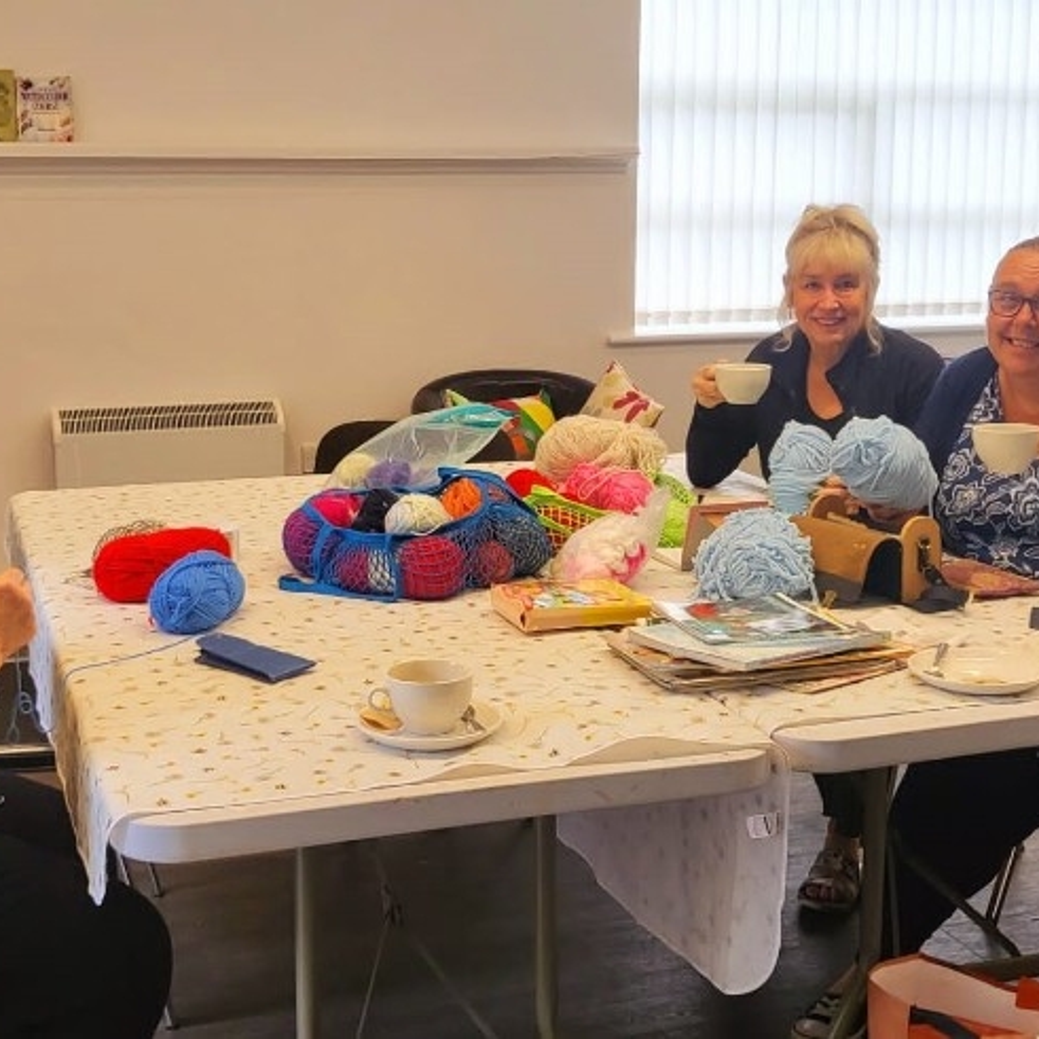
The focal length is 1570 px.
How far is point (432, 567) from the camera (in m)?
2.031
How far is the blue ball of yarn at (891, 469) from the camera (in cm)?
205.9
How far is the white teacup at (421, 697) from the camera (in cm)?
147.6
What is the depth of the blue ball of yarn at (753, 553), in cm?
195.2
